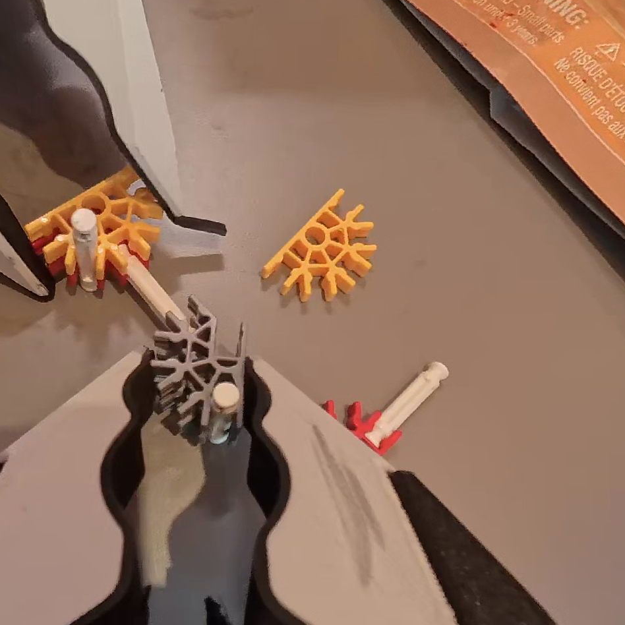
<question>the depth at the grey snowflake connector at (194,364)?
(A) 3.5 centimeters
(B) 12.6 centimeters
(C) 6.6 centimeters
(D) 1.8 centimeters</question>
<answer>B</answer>
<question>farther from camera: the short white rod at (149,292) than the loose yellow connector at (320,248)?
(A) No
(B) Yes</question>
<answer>A</answer>
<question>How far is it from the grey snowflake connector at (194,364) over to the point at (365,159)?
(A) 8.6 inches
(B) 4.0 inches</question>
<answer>B</answer>
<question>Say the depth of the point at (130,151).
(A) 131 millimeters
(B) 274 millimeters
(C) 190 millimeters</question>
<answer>A</answer>
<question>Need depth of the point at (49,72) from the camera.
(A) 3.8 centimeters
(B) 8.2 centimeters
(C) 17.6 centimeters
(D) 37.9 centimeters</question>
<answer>C</answer>
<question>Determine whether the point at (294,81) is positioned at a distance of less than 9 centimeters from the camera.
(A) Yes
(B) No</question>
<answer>B</answer>
